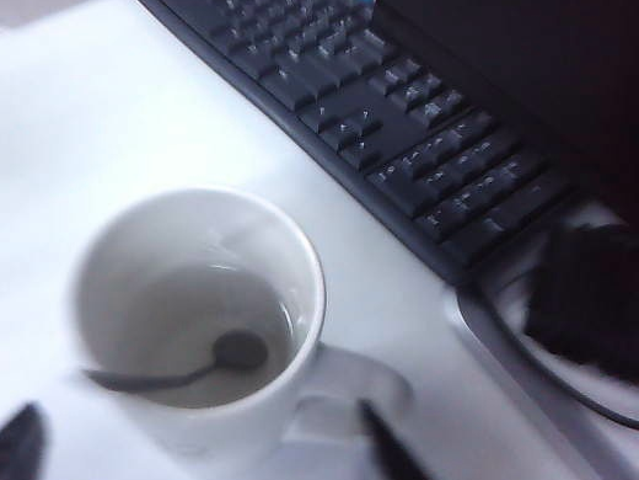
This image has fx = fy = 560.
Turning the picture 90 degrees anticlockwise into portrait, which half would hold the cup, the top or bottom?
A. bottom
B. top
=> A
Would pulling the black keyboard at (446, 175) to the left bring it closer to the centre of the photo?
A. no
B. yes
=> B
